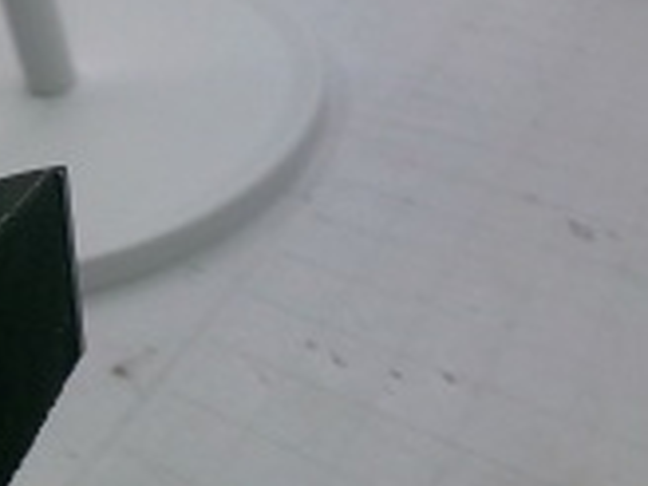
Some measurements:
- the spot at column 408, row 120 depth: 31.7 cm
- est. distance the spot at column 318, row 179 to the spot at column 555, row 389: 10.9 cm
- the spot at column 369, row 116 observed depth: 32.0 cm
